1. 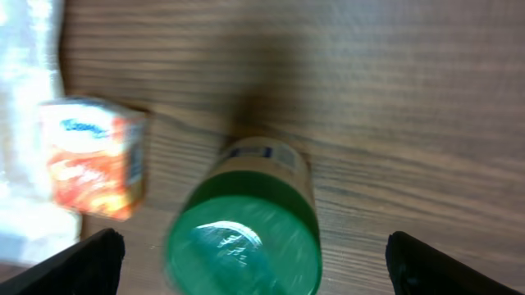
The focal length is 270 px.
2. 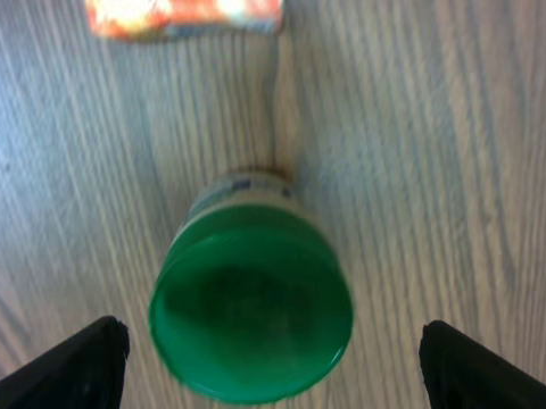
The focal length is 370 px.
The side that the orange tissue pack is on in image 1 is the left.
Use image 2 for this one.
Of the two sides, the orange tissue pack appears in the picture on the left.
